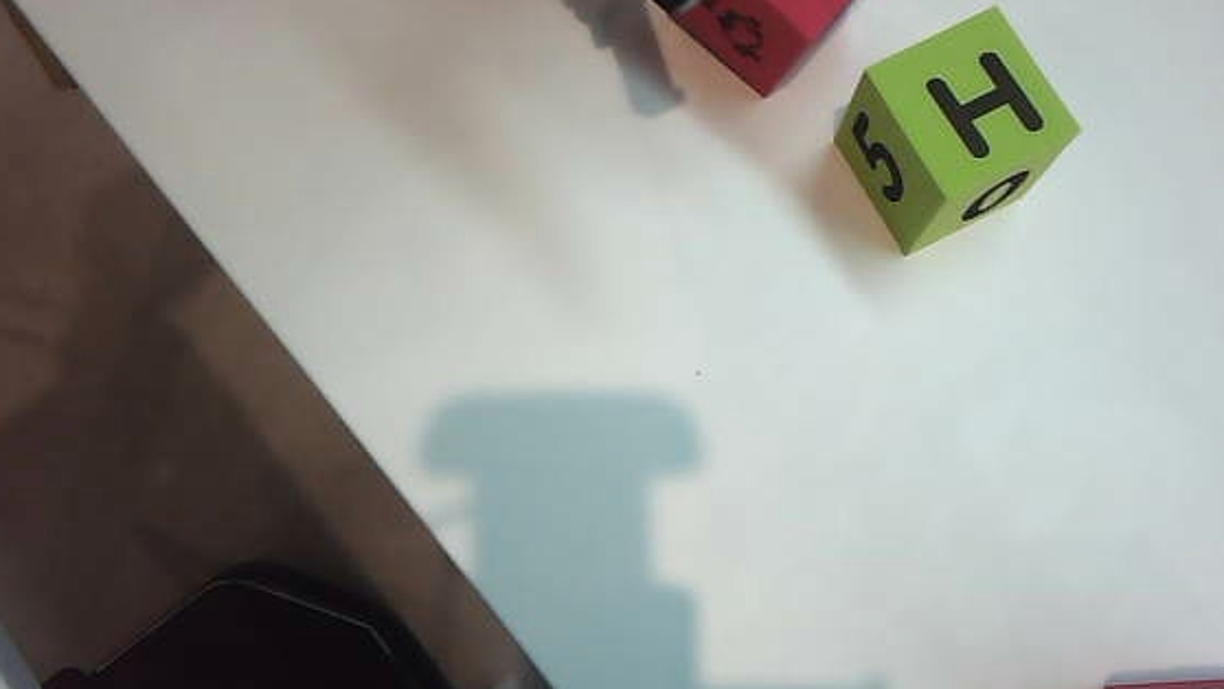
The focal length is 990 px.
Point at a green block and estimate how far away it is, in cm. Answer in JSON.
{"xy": [953, 123], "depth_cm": 31.6}
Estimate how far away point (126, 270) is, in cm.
114.4
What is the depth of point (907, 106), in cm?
31.8
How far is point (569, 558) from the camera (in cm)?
33.2
